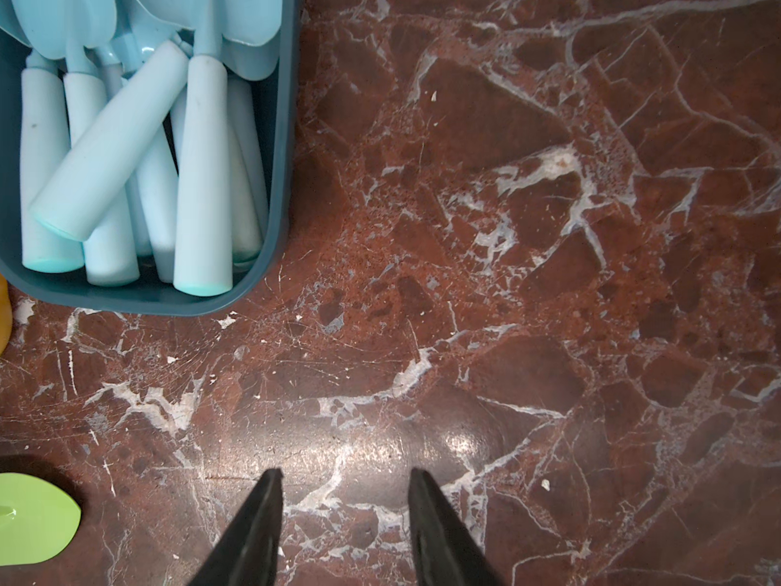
Operator question: is the blue box at (281, 152) on the right of the gripper? True or false?
Answer: false
Depth to the blue box at (281, 152), please. (in m)
Answer: ~0.156 meters
Vertically, in the gripper's view, how far is the blue box at (281, 152) from the jaws' center line (m)?
Answer: 0.074 meters up
